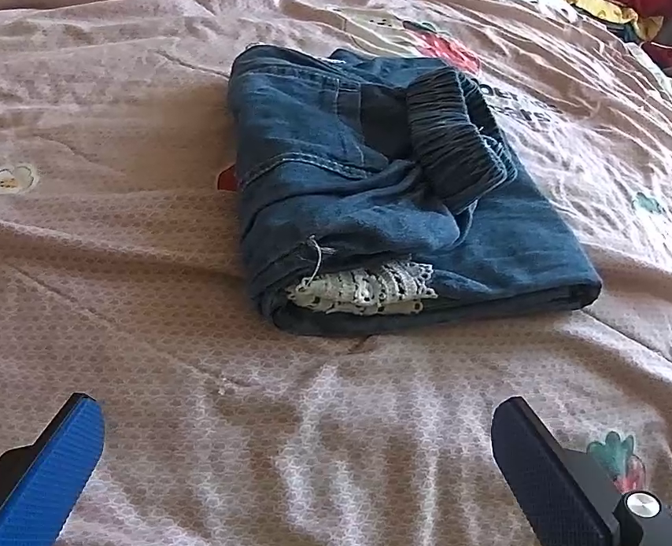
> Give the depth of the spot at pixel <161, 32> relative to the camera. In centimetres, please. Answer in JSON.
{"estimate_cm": 34.9}
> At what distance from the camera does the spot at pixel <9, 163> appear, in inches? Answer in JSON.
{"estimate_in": 9.3}
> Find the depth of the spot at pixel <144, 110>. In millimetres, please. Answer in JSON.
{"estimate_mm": 286}
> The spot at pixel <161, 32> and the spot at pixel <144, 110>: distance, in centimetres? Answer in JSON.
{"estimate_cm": 11.5}
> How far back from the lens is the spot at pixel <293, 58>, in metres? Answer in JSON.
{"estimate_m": 0.288}
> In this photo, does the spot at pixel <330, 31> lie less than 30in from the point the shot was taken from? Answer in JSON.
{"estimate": true}
